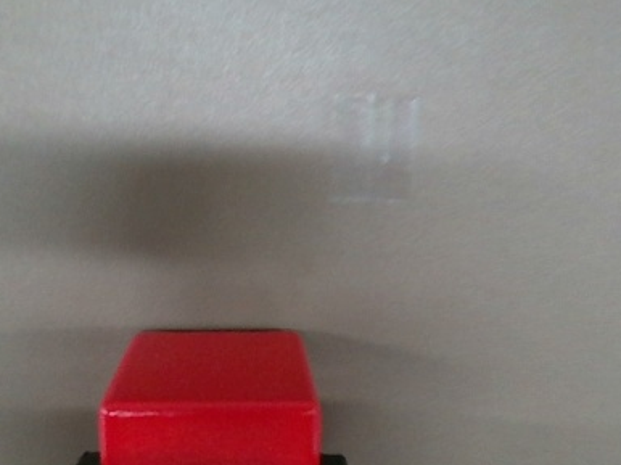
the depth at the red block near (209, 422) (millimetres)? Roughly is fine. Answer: roughly 140 mm
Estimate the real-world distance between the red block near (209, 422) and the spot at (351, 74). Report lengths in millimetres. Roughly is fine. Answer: roughly 100 mm
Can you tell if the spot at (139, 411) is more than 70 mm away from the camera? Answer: yes
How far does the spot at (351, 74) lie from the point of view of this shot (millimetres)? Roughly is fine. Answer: roughly 176 mm
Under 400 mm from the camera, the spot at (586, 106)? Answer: yes
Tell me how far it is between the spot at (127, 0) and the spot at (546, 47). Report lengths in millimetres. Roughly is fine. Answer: roughly 116 mm
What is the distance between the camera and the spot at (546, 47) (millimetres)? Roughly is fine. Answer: roughly 182 mm
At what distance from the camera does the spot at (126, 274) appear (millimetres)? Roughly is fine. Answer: roughly 178 mm
